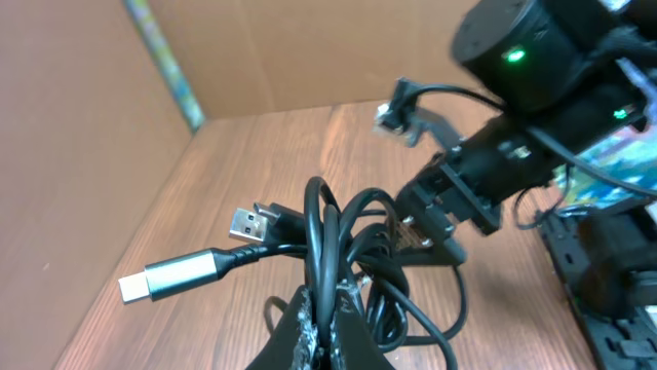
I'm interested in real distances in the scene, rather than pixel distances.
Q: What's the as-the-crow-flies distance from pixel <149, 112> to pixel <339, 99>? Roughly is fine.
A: approx 45 cm
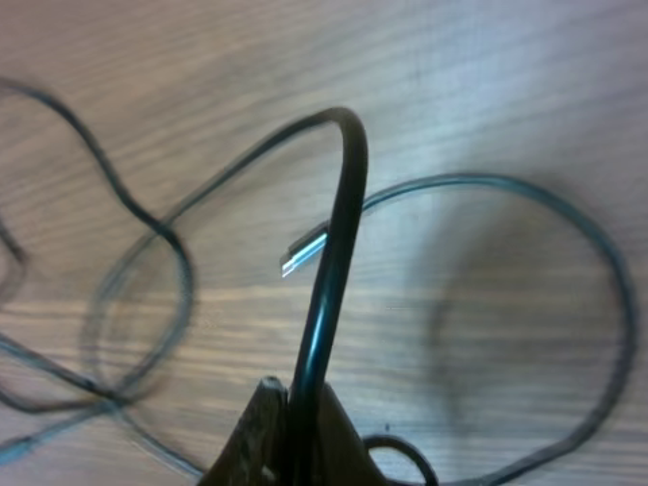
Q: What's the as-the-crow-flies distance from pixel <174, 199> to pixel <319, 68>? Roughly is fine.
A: approx 11 cm
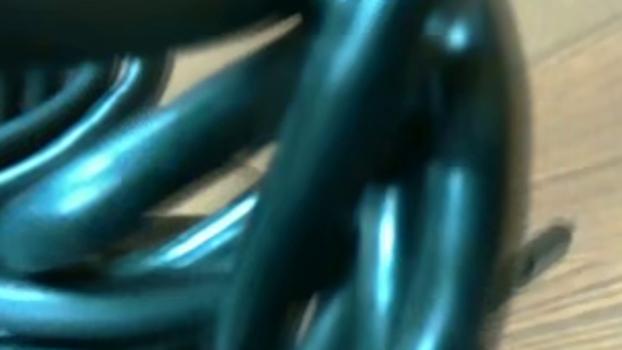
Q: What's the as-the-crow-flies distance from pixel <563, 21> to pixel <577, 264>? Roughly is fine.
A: approx 26 cm
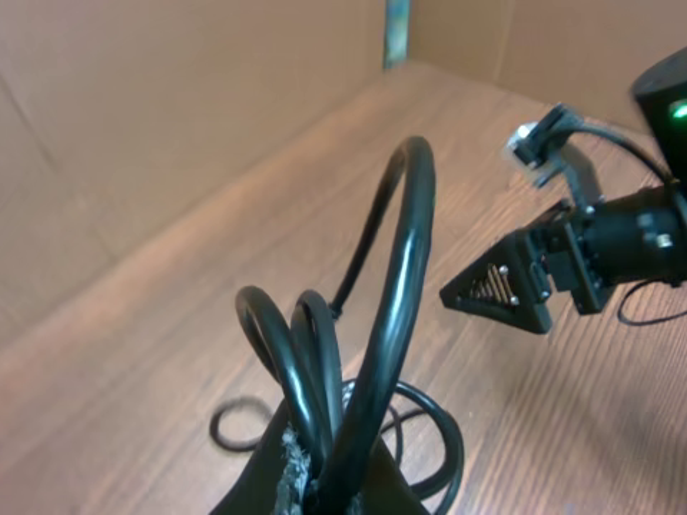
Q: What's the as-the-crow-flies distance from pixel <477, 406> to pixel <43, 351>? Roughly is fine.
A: approx 54 cm
